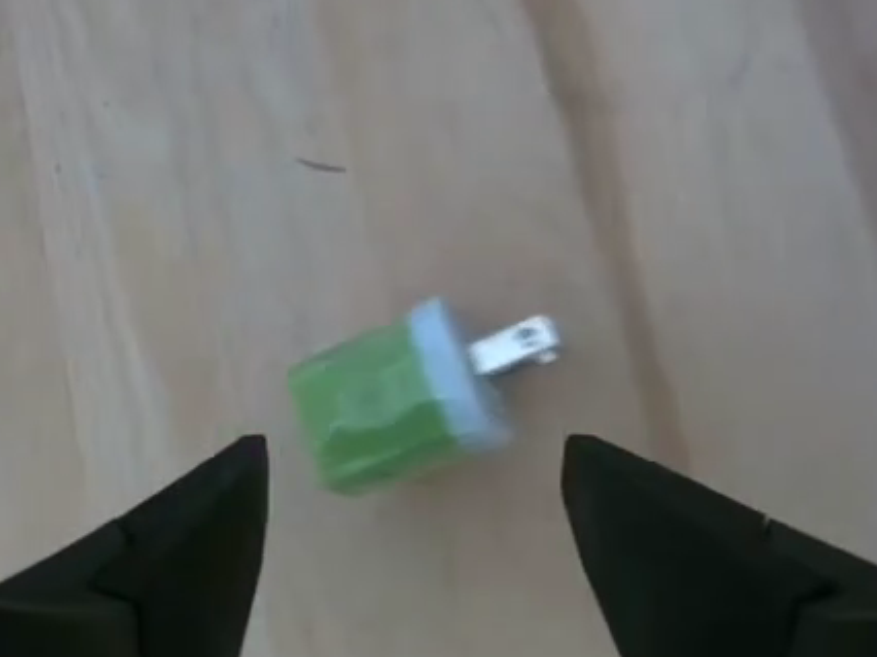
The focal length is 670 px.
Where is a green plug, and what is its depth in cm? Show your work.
Position in the image: (388, 402)
Edge pixels: (305, 429), (559, 340)
Size in the image = √((559 − 305)² + (429 − 340)²) = 269 px
Physical size ≈ 5.3 cm
Depth = focal length × physical size ÷ size in the image = 670 × 5.3 ÷ 269 = 13.2 cm
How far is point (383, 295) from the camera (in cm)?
14.9
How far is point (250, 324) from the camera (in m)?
0.160
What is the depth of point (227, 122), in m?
0.167
